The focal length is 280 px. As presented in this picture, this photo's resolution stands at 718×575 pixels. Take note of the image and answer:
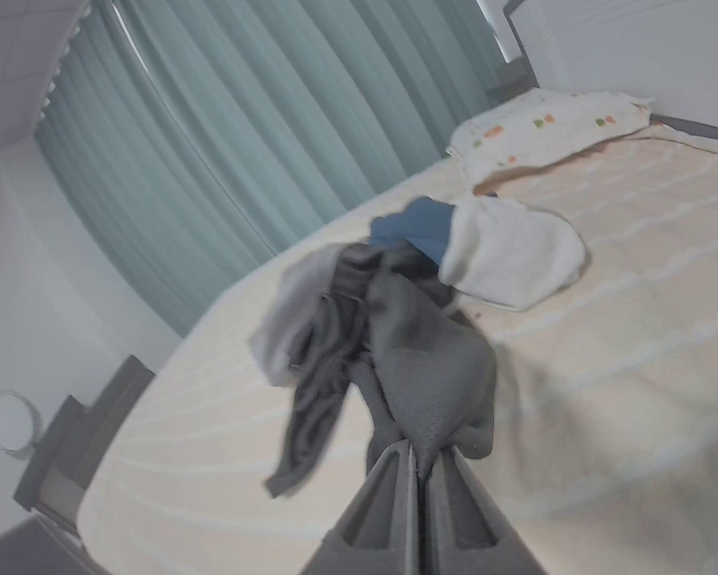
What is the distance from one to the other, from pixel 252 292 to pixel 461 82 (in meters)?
1.374

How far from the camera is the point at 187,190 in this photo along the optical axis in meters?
1.682

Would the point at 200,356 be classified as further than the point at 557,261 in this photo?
Yes

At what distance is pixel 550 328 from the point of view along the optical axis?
204 millimetres

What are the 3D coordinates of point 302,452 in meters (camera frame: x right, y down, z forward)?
(-0.065, 0.171, 0.264)

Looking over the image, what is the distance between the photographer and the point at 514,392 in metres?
0.183

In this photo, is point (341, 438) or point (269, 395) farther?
point (269, 395)

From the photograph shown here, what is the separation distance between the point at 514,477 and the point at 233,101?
1.838 m

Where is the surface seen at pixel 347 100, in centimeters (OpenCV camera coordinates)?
(-8.7, -93.4, 124.9)

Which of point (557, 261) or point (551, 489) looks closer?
point (551, 489)

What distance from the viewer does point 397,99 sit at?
1207mm

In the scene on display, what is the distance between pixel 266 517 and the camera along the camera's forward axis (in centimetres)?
23.4

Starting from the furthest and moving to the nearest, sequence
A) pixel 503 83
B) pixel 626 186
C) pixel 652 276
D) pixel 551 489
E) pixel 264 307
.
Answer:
pixel 503 83, pixel 264 307, pixel 626 186, pixel 652 276, pixel 551 489

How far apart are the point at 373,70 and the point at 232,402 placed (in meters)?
1.450

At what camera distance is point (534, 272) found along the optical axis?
0.226 metres

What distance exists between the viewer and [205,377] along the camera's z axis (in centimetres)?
66.6

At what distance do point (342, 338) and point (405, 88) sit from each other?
53.80 inches

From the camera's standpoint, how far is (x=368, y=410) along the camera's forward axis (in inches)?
10.48

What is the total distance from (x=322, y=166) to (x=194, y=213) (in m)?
0.989

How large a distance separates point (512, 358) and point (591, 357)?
6.7cm

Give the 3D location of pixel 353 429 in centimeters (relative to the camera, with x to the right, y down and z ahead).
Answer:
(-1.0, 14.4, 26.3)

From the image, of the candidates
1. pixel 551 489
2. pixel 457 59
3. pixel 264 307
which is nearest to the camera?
pixel 551 489

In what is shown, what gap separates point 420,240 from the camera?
324 millimetres
